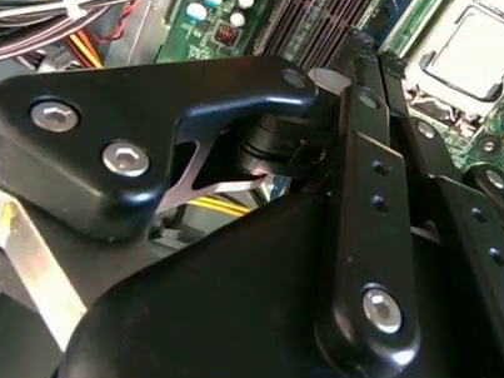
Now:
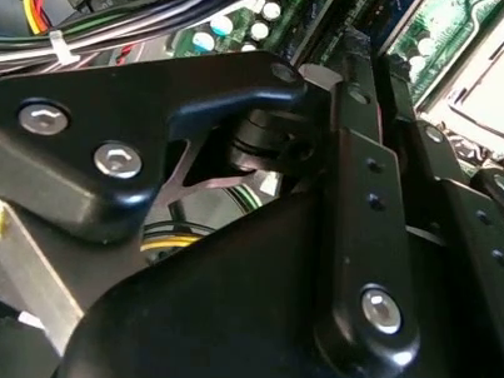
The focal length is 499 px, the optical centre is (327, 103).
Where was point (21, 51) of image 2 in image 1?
[37, 5]
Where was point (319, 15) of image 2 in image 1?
out of view
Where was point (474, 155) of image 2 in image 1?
[448, 117]
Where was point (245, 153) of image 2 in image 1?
moved
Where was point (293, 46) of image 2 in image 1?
[274, 11]
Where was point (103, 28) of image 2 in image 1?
out of view
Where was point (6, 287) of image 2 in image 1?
on the gripper
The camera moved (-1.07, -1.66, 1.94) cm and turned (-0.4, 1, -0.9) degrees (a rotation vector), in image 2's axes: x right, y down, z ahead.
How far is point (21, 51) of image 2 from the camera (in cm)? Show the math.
Same point in image 1: (37, 5)
Lens distortion: small
Without the rotation = (37, 5) rotated by (0.4, -1, 0.9) degrees = (26, -4)
Shift in y = -4 - 51 = -55 px
Pixels from centre = -4 - 103 = -107 px
Depth = (focal length × move down - pixels from centre × move ahead) / shift = (499 × (-1.66) - (-107) × 1.94) / (-55) = (-828.34 - (-207.58)) / (-55) = -620.76 / (-55) = 11.3 cm
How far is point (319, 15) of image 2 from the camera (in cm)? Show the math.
Same point in image 1: out of view, so can't triangulate
Depth ≈ 14.8 cm
